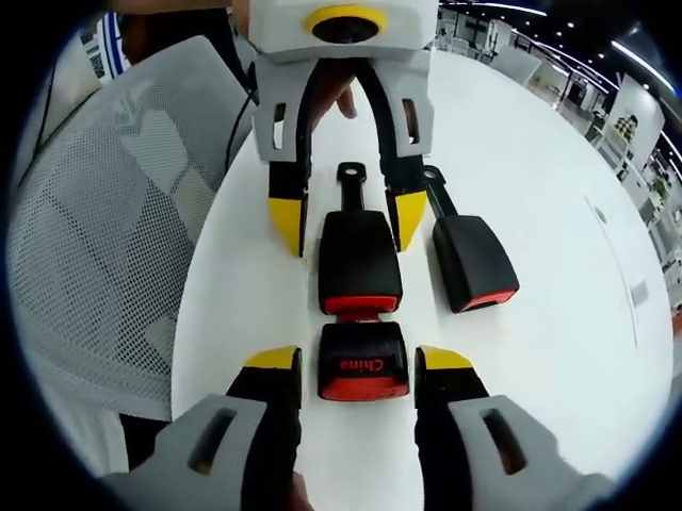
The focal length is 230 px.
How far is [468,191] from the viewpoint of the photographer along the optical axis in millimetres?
218

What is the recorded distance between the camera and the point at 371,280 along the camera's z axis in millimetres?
127

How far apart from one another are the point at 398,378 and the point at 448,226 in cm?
11.2

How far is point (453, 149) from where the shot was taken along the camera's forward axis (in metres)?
0.260

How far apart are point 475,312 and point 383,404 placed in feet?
0.313

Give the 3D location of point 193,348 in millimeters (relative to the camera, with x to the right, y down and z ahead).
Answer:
(-115, 70, 128)

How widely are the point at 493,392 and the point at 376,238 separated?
143mm

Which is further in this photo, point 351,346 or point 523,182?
point 523,182

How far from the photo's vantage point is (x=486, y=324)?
0.144 metres

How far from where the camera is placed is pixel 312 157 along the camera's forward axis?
0.239 metres

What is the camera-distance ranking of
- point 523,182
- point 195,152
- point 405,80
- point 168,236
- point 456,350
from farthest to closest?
point 523,182 > point 195,152 > point 168,236 > point 456,350 > point 405,80

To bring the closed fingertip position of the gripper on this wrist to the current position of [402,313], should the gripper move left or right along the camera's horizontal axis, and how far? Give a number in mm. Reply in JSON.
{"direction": "right", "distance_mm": 33}

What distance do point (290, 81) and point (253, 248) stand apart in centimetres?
13.0

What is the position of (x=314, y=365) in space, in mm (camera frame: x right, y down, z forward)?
(-21, 71, 130)

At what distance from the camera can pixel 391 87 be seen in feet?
0.314

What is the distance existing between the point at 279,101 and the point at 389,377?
15.4 cm

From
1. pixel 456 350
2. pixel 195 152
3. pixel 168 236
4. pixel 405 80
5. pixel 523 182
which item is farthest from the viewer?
pixel 523 182

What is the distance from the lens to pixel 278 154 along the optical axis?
0.368 ft

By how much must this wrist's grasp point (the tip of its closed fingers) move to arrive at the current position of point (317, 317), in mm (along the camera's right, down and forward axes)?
(-25, -19, 22)

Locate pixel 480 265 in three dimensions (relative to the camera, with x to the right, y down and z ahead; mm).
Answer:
(89, 8, 134)

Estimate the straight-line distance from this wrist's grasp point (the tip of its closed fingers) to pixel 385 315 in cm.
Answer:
3.7

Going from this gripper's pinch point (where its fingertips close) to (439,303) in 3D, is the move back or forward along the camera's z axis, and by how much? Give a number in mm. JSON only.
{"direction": "forward", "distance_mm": 28}

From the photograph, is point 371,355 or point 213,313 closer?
point 371,355

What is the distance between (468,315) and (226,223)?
0.725 feet

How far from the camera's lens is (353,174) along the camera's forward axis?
0.213m

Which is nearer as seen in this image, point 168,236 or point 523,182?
point 168,236

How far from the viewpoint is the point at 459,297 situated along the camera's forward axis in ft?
0.436
